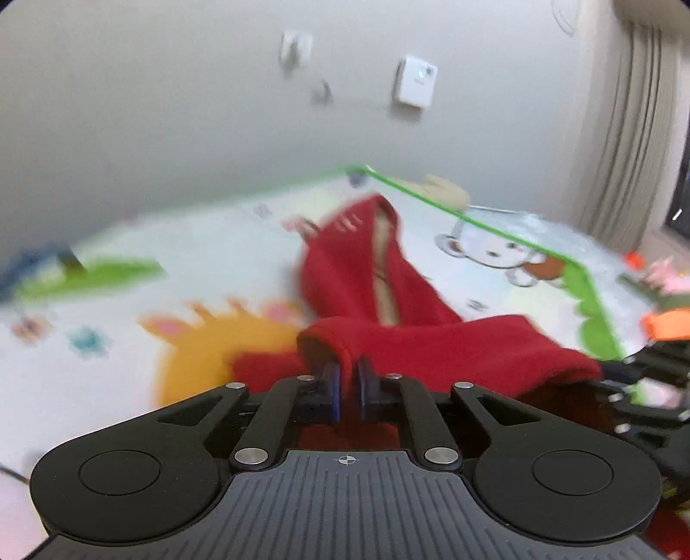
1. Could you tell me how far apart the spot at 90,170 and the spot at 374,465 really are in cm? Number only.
93.2
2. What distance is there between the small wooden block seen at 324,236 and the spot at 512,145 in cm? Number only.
small wooden block not visible
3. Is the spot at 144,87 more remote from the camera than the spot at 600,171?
no
